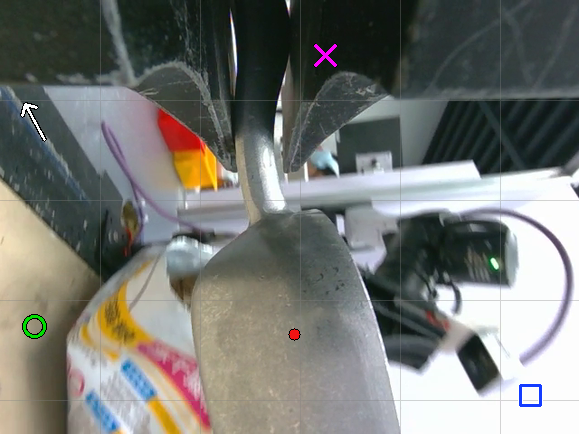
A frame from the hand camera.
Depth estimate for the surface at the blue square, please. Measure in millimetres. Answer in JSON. {"estimate_mm": 691}
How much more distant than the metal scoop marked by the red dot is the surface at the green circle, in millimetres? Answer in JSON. {"estimate_mm": 222}
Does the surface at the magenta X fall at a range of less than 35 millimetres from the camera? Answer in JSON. {"estimate": false}
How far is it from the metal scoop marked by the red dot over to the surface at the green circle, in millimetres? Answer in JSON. {"estimate_mm": 316}
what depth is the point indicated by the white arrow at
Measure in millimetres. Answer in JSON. {"estimate_mm": 314}
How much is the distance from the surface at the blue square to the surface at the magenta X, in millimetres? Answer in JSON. {"estimate_mm": 808}
